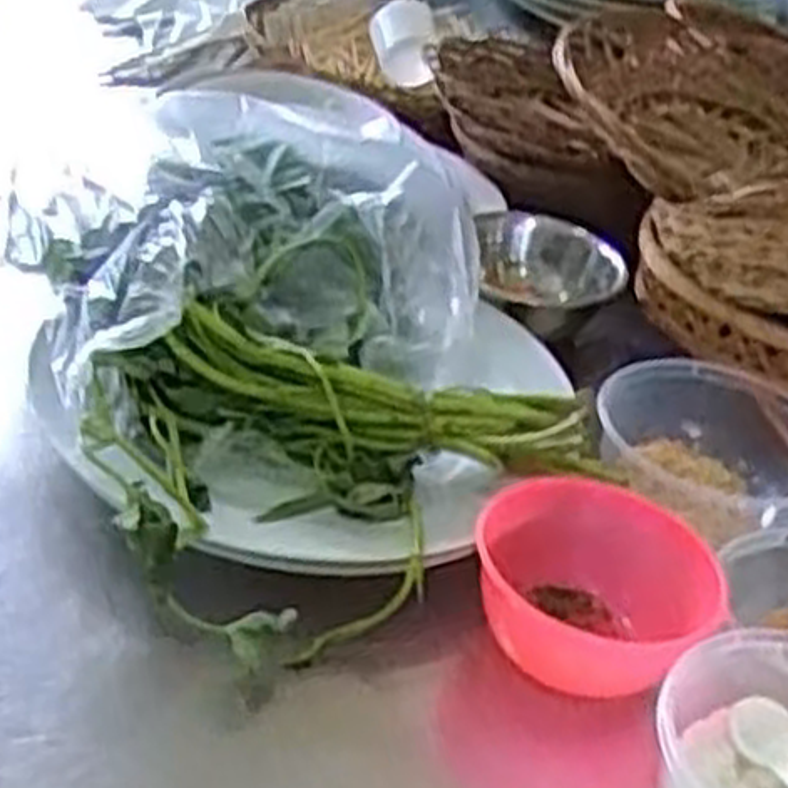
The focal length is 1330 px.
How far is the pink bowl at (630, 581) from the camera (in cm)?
57.1
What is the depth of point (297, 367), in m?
0.59
